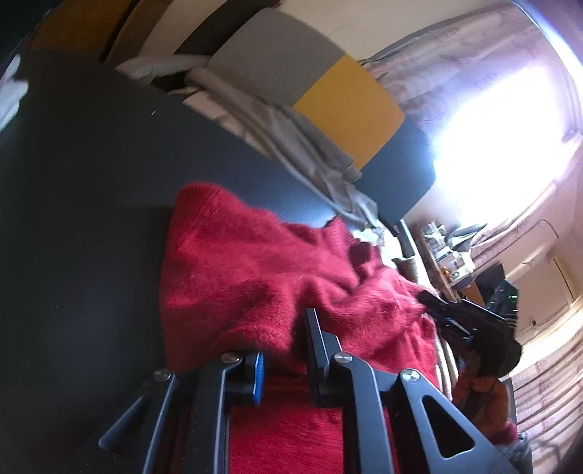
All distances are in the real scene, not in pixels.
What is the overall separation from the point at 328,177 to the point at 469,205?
4.304ft

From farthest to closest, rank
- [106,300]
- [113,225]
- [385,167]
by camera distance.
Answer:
[385,167]
[113,225]
[106,300]

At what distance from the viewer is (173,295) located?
0.111 metres

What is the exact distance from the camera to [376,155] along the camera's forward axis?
33.10 inches

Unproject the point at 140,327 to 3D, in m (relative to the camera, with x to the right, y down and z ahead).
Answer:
(-0.089, 0.045, 0.109)

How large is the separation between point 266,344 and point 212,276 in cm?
5.5

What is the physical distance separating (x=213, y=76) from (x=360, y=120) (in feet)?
1.911

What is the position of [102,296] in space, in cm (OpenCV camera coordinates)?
(-11.2, 2.7, 10.0)

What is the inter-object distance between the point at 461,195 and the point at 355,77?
3.758ft

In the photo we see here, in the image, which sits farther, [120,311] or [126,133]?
[126,133]

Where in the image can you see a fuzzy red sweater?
(255, 277)

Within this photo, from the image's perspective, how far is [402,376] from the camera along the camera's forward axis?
2.49 inches

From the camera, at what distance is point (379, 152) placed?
0.835 meters

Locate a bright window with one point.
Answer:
(499,139)

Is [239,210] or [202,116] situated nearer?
[239,210]

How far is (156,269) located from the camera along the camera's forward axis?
0.135m

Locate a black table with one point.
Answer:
(91, 175)

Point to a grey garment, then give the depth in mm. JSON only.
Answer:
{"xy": [310, 150], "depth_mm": 696}

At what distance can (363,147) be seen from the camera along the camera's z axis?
2.685 feet

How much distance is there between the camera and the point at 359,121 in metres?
0.758

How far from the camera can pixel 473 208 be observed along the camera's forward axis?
4.063ft
